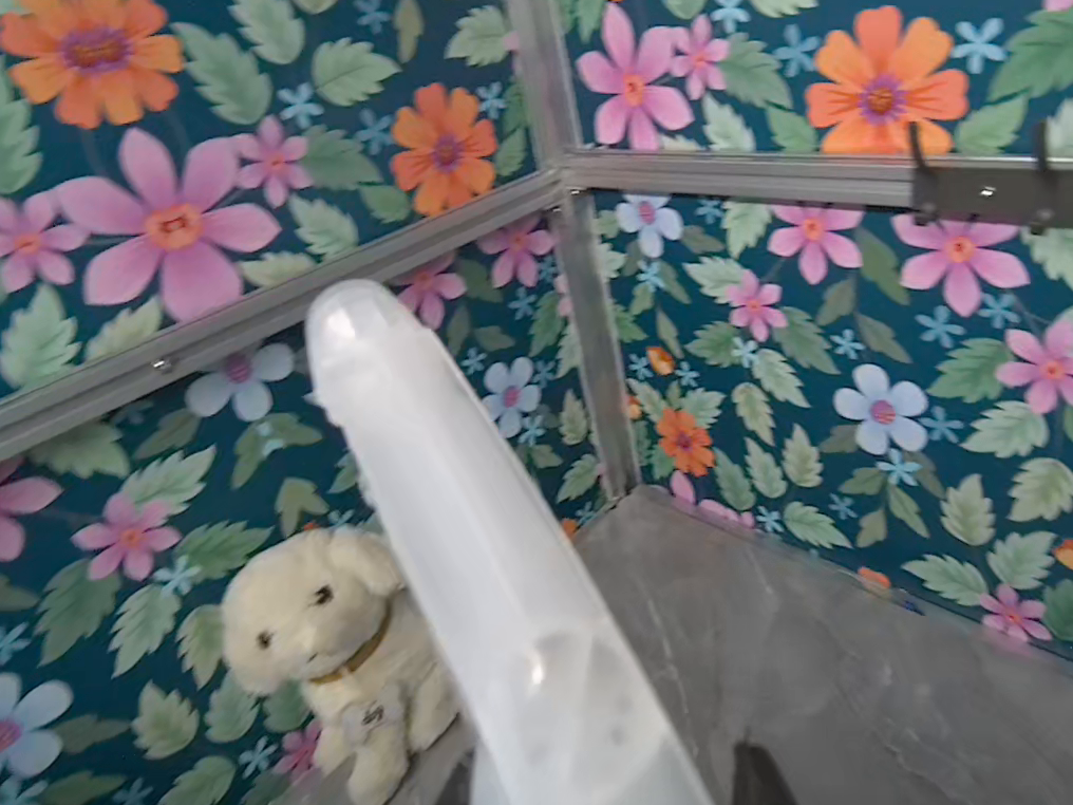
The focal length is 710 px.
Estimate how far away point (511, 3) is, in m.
0.700
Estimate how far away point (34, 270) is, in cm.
47.9
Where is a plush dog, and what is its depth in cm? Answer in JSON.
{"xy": [321, 622], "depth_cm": 58.2}
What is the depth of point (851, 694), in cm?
60.9
